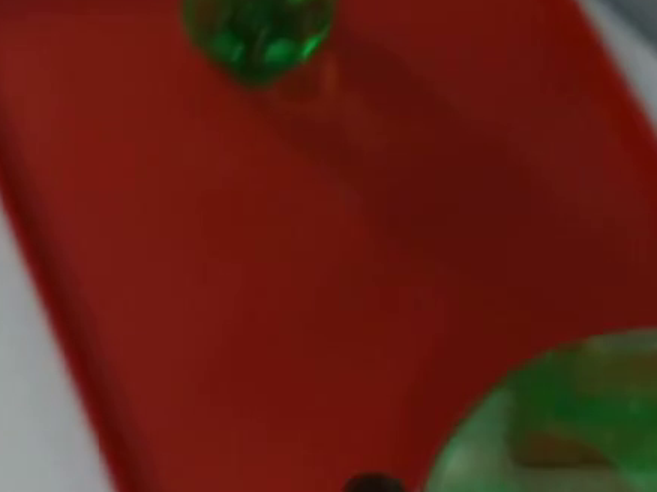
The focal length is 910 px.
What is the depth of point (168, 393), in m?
0.34
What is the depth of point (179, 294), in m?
0.35
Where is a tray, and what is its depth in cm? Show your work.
Position in the image: (288, 276)
Endpoints: (43, 294), (611, 67)
Apparent span = sqrt((611 - 43)^2 + (294 - 67)^2) = 612 px
Actual span: about 24.9 cm
Distance from the camera = focal length * actual span / apparent span = 910 * 24.9 / 612 = 37.0 cm
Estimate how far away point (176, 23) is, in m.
0.39
